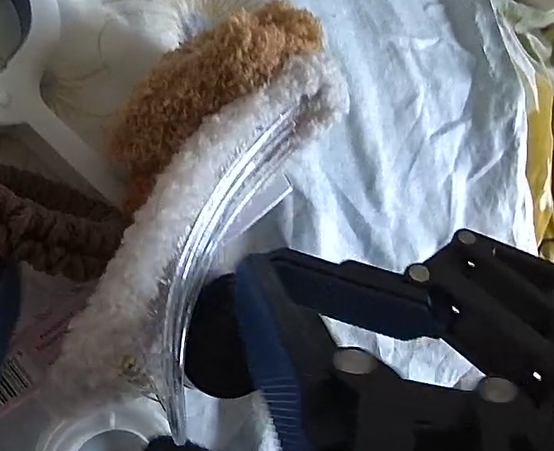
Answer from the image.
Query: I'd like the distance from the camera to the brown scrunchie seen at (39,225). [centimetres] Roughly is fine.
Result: 11 cm
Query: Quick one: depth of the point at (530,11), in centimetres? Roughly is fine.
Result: 65 cm
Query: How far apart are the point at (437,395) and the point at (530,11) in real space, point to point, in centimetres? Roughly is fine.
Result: 75 cm
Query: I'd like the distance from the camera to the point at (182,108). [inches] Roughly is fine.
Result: 5 in
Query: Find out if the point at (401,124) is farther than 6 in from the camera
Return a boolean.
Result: True
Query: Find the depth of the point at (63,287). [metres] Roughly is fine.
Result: 0.14 m
